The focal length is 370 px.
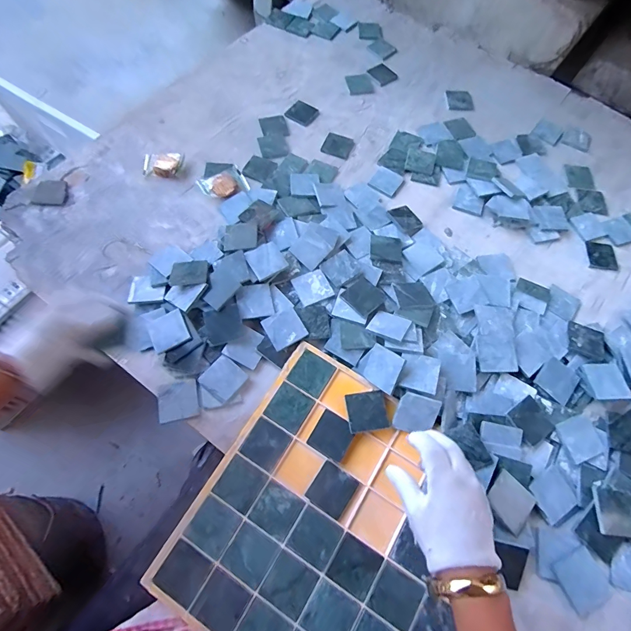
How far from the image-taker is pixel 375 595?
403 millimetres

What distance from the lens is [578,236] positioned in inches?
24.91

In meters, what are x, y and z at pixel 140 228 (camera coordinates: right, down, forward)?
(-0.286, -0.142, 0.607)

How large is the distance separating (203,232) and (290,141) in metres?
0.25

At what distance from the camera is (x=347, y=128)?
0.73m

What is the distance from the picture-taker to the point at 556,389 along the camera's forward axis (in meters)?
0.50

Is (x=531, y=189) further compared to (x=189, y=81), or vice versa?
(x=189, y=81)

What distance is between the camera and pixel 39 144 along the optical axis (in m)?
0.87

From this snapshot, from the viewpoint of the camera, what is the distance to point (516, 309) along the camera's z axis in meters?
0.56

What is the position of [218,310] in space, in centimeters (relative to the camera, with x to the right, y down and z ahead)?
(-13.7, -0.7, 52.7)

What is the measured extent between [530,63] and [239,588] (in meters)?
1.12

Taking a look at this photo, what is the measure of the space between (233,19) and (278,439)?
2086 mm

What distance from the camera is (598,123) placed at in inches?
30.00

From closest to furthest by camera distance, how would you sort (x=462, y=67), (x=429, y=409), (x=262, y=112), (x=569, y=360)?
(x=429, y=409), (x=569, y=360), (x=262, y=112), (x=462, y=67)

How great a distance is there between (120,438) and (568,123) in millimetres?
1244

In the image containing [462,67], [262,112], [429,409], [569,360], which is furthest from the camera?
[462,67]

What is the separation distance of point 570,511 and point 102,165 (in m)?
0.88

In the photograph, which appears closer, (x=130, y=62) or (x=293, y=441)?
(x=293, y=441)

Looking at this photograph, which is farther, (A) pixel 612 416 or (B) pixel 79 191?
(B) pixel 79 191

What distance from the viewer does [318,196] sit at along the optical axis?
25.30 inches

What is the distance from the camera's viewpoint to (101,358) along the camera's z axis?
416 mm

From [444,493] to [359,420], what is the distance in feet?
0.48

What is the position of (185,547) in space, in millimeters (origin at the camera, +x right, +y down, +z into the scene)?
(-147, 262, 420)
